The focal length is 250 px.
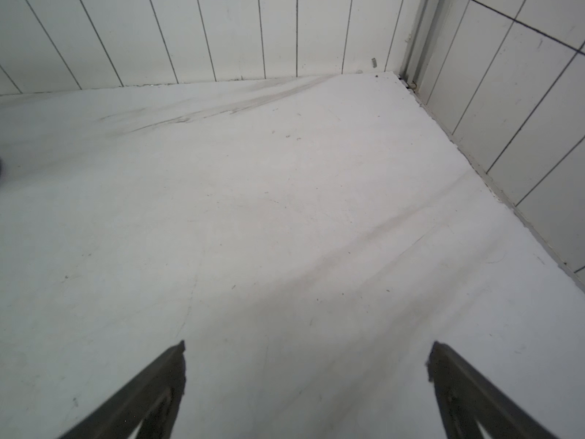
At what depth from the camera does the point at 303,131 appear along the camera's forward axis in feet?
0.940

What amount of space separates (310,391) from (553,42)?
0.333 meters

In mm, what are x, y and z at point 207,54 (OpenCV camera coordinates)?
(-121, -222, 361)

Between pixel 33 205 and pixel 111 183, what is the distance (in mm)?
59

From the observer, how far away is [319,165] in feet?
0.821

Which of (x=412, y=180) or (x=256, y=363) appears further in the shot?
(x=412, y=180)

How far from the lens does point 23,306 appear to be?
6.67 inches

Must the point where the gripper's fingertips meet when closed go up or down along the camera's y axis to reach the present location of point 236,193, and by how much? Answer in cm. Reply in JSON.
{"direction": "up", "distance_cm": 7.3}

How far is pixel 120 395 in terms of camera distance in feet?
0.236

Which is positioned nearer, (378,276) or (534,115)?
(378,276)

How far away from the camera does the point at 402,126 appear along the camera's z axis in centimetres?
29.3

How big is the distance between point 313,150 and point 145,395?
0.233m

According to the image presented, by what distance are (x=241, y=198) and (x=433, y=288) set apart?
16.8 centimetres

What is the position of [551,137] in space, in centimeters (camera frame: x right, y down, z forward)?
(24.2, -7.2, 21.5)

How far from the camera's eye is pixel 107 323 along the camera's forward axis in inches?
6.37

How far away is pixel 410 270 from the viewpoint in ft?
0.581

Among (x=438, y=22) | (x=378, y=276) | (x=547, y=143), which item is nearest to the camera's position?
(x=378, y=276)

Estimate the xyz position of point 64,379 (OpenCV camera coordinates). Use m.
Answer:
(-0.127, 0.083, 0.144)

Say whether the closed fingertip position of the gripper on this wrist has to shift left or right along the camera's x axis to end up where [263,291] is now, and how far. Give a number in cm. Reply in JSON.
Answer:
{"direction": "left", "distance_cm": 2.6}

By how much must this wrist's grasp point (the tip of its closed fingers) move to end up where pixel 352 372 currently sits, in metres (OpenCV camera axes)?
(0.029, 0.032, 0.046)

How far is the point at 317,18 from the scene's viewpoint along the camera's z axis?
34.3 cm

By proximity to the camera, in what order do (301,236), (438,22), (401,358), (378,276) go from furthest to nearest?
1. (438,22)
2. (301,236)
3. (378,276)
4. (401,358)

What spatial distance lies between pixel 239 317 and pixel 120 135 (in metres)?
0.244

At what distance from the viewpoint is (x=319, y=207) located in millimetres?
216

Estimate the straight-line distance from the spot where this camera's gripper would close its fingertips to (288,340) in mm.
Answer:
60

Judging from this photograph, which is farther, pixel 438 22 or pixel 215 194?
pixel 438 22

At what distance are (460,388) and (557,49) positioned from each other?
29.3cm
